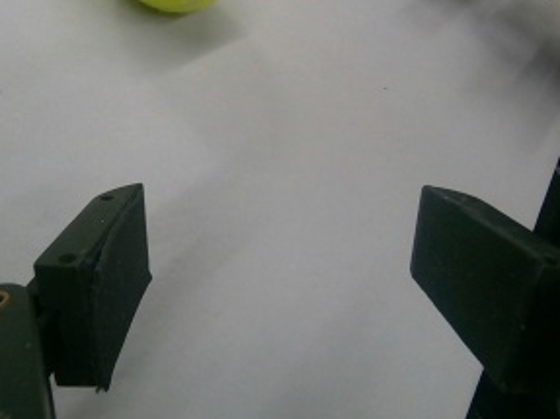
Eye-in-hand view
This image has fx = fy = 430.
Question: Give the range difference of pixel (x=248, y=38) relative to pixel (x=80, y=129). Reply in plain English.
Answer: The gap is 2.5 inches.

Question: Please tell me whether pixel (x=502, y=82) or pixel (x=75, y=320) is farther from the camera. Reply in plain English.
Answer: Pixel (x=502, y=82) is further.

Question: Tell me the distance from the viewpoint to pixel (x=16, y=71). Reply in plain English.
Answer: Around 5.9 inches.

Question: Looking at this photo, what's the depth of pixel (x=412, y=119)? Reply in plain English.
Answer: It's roughly 9.7 inches from the lens.

Question: Quick one: depth of pixel (x=465, y=213)? Reply in plain English.
Answer: Roughly 3.5 inches from the viewpoint.

